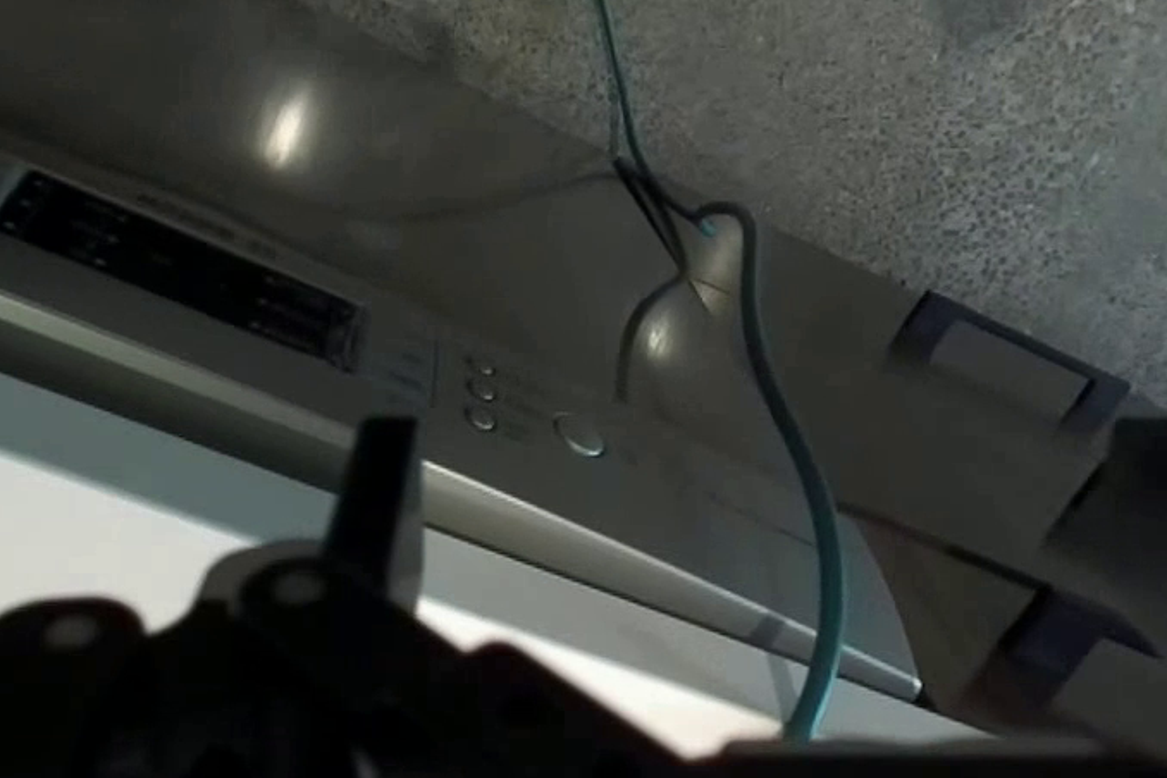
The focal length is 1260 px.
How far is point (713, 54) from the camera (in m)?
1.149
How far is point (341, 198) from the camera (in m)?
0.638
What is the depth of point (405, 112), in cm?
90.1
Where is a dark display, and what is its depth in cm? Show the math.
Position in the image: (54, 216)
Edges: (9, 197), (354, 339)
Span in the image = √((354 − 9)² + (339 − 197)²) = 373 px
Physical span ≈ 11.9 cm
Depth = focal length × physical span / span in the image = 1260 × 11.9 / 373 = 40.2 cm
